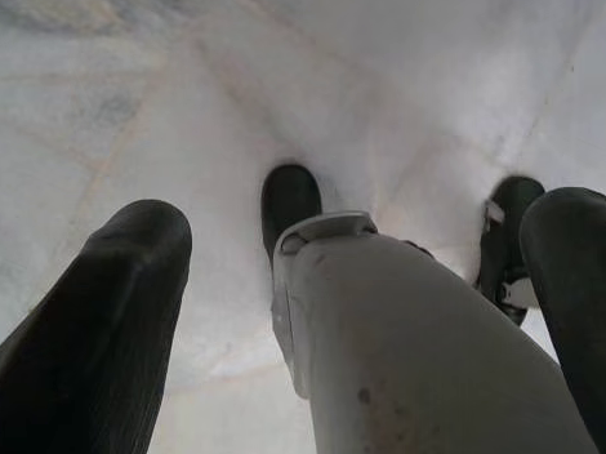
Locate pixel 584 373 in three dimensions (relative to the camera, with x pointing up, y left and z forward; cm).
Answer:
(-2.2, -4.3, 7.9)

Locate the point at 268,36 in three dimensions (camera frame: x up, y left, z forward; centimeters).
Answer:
(19.4, 3.5, 52.5)

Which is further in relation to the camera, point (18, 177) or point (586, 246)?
point (18, 177)

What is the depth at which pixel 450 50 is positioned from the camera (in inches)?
21.37

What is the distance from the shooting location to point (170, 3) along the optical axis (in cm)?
51.0

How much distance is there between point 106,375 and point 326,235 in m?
0.217

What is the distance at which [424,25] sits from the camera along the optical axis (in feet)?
1.754

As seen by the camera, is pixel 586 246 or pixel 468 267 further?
pixel 468 267

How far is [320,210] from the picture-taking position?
1.836ft

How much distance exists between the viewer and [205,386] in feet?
1.943

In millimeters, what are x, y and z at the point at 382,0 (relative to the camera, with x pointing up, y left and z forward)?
(233, -82, 525)

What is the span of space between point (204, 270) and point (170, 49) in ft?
0.754

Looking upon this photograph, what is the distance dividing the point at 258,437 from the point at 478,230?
34.2cm

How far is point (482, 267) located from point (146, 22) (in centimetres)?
44.6

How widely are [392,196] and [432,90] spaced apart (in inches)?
4.77

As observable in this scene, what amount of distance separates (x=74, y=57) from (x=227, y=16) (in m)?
0.156

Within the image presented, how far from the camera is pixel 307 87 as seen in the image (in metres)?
0.539

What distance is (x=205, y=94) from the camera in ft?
1.748

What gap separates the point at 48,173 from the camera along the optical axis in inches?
21.18

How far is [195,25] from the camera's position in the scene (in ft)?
1.695
